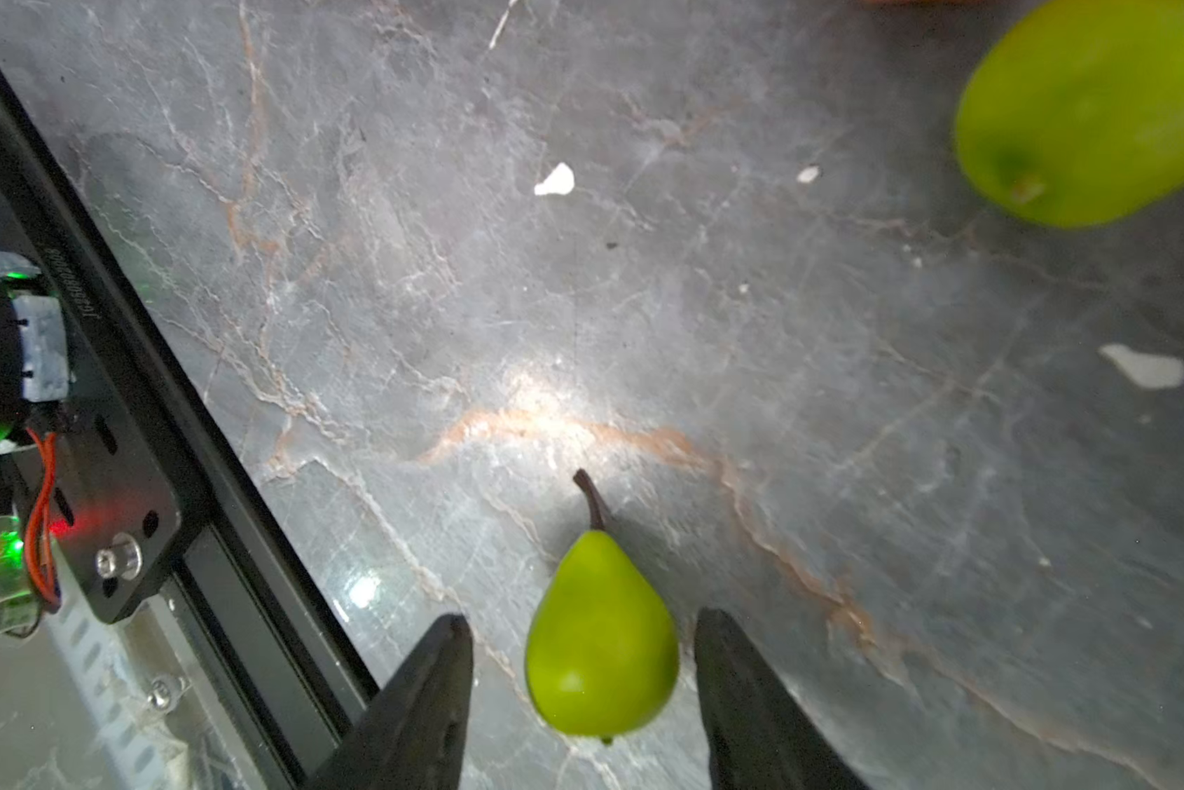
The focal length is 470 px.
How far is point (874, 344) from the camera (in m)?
0.095
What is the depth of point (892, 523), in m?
0.095
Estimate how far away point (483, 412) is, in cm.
12.6
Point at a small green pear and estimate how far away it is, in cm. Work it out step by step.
Pixel: (602, 648)
Endpoints: (545, 593), (675, 631)
Size in the image = √((675 − 545)² + (631 − 593)²) = 135 px
True size ≈ 2.8 cm
Distance from the camera = focal length × true size / size in the image = 470 × 2.8 / 135 = 9.7 cm
